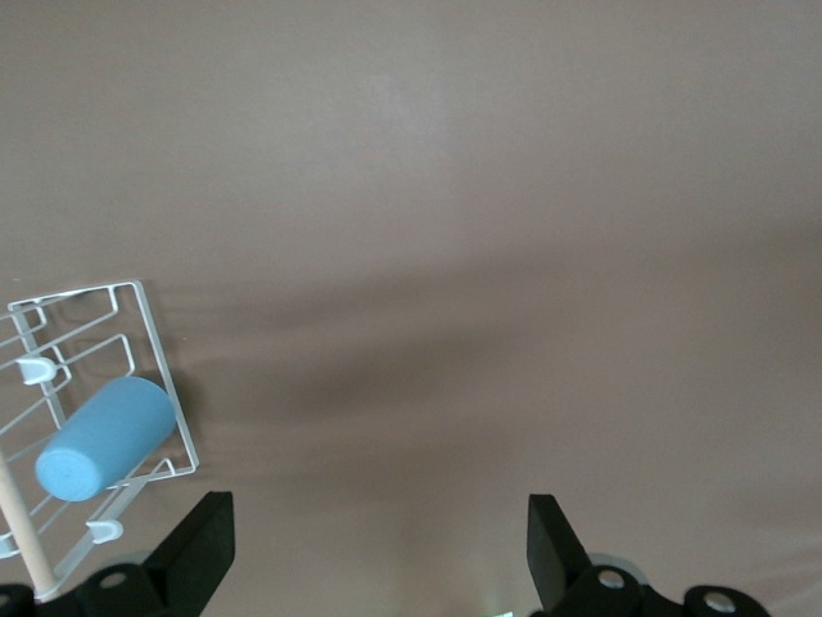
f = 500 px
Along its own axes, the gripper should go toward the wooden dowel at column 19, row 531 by thirty-one centimetres left and thirteen centimetres down.
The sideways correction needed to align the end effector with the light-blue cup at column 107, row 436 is twenty-six centimetres left.
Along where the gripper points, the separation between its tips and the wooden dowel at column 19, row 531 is twenty-two centimetres.
